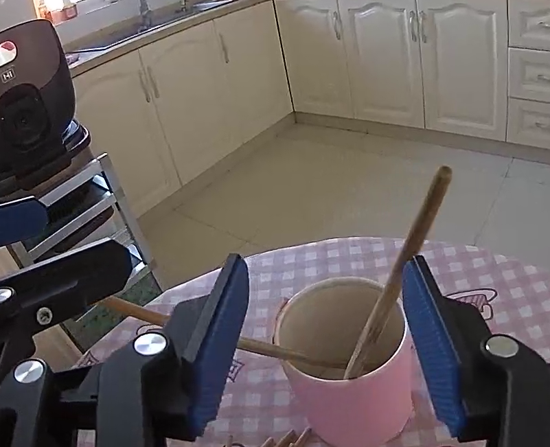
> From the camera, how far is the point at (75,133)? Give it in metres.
Roughly 0.89 metres
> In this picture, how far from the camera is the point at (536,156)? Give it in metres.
Roughly 1.59 metres
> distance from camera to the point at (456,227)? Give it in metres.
Roughly 1.44 metres
